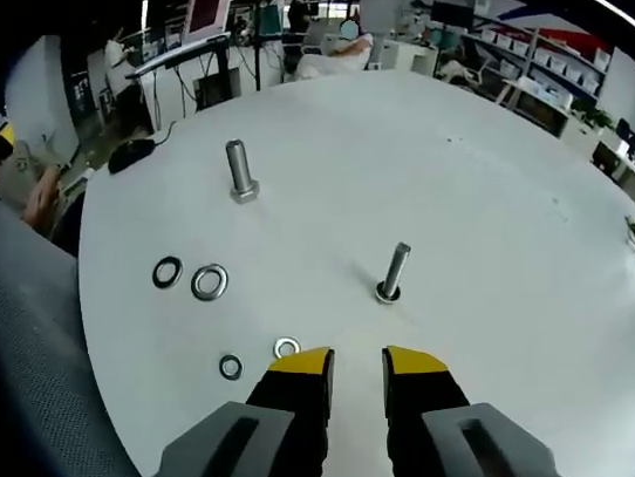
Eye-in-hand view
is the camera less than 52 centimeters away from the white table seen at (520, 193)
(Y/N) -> Y
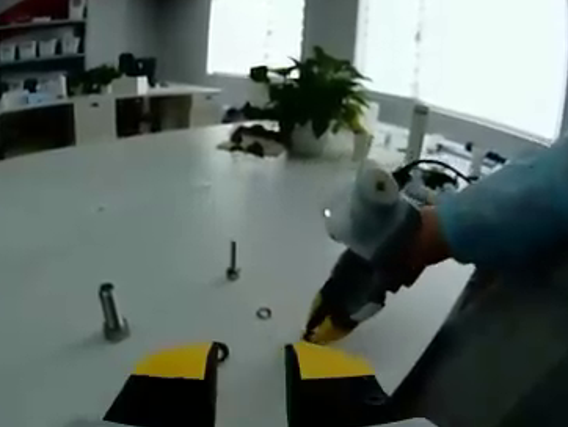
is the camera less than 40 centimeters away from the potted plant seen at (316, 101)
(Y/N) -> N
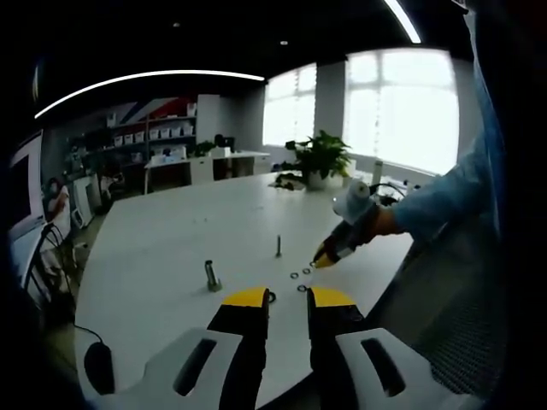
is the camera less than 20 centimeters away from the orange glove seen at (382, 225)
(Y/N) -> N
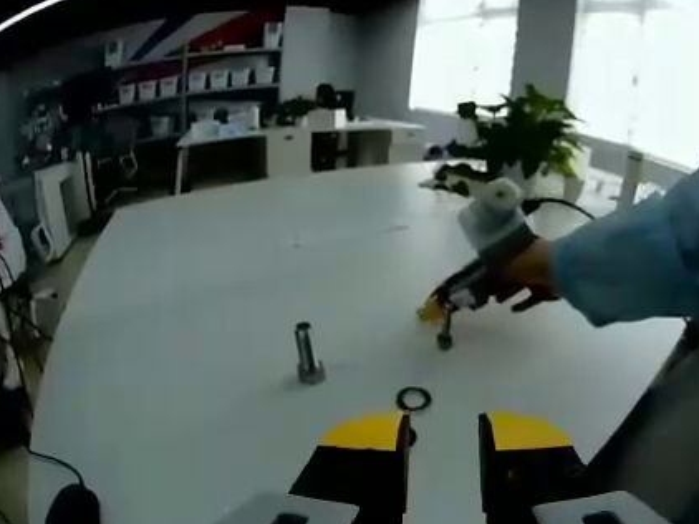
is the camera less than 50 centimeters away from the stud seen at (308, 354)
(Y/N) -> Y
